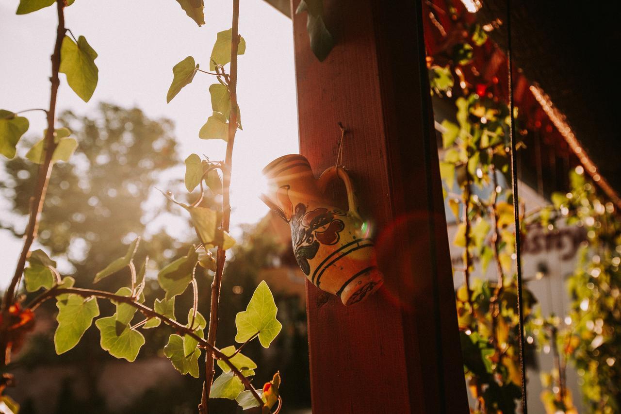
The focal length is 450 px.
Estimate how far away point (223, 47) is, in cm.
43.5
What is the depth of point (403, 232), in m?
0.463
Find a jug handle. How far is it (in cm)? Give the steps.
Position in the image: (345, 180)
Edges: (326, 170), (359, 217)
Size in pixels = sqrt((359 - 326)^2 + (217 - 170)^2) = 57 px
Actual size ≈ 6.0 cm
Depth = focal length * actual size / size in pixels = 450 * 6.0 / 57 = 47.4 cm
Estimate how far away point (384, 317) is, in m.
0.450
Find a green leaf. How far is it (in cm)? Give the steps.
Position in the image: (259, 318)
Edges: (249, 339), (267, 284)
Size in pixels = sqrt((267 - 249)^2 + (339 - 284)^2) = 58 px
Actual size ≈ 5.5 cm
Depth = focal length * actual size / size in pixels = 450 * 5.5 / 58 = 42.7 cm
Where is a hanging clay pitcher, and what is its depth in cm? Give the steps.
Position in the image: (323, 228)
Edges: (279, 157), (366, 297)
Size in pixels = sqrt((366 - 279)^2 + (297 - 157)^2) = 165 px
Actual size ≈ 15.8 cm
Depth = focal length * actual size / size in pixels = 450 * 15.8 / 165 = 43.1 cm
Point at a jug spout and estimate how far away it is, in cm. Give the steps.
Position in the image: (288, 185)
Edges: (281, 216), (297, 154)
Size in pixels = sqrt((297 - 281)^2 + (216 - 154)^2) = 64 px
Actual size ≈ 6.5 cm
Depth = focal length * actual size / size in pixels = 450 * 6.5 / 64 = 45.7 cm
